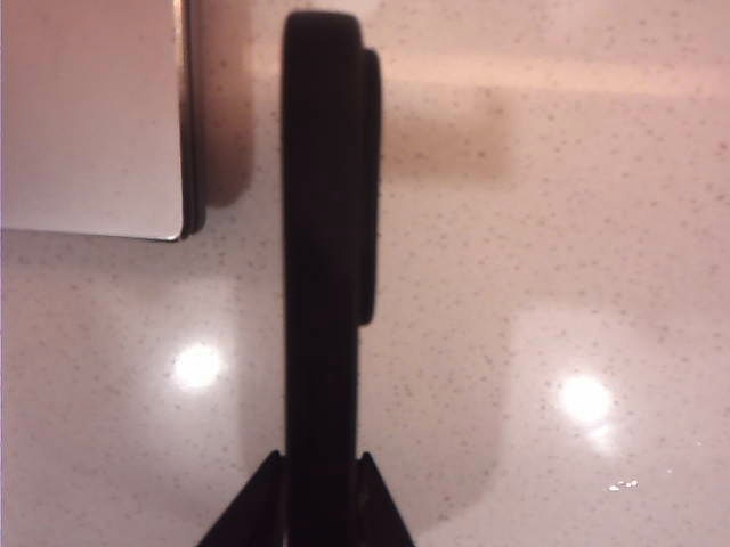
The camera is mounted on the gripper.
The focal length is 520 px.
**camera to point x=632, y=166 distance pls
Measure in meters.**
Its depth is about 0.137 m.

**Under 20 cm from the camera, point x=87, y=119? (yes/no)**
Yes

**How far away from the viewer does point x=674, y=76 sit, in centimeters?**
I'd say 13.1 cm.

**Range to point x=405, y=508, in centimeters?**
16.8 cm or so.

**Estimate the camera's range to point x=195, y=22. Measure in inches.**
The camera is 5.0 in from point x=195, y=22.

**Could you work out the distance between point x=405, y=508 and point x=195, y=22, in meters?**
About 0.153 m, straight-line.

